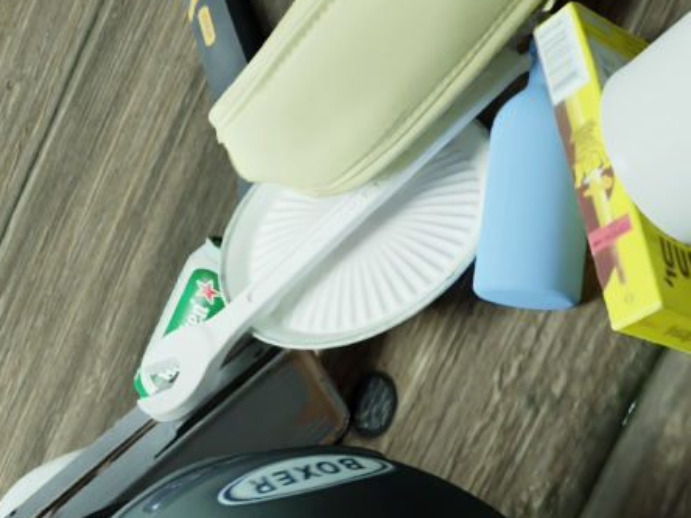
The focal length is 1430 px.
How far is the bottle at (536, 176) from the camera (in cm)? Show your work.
Edge pixels: (535, 43), (502, 305)
True span ≈ 12.0 cm
Span in the image = sqrt((535 - 502)^2 + (305 - 43)^2) = 264 px
Distance from the camera = focal length * true span / span in the image = 1430 * 12.0 / 264 = 65.0 cm
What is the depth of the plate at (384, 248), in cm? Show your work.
Edge pixels: (221, 285), (483, 207)
True span ≈ 13.6 cm
Span in the image = sqrt((483 - 221)^2 + (285 - 207)^2) = 273 px
Distance from the camera = focal length * true span / span in the image = 1430 * 13.6 / 273 = 71.2 cm
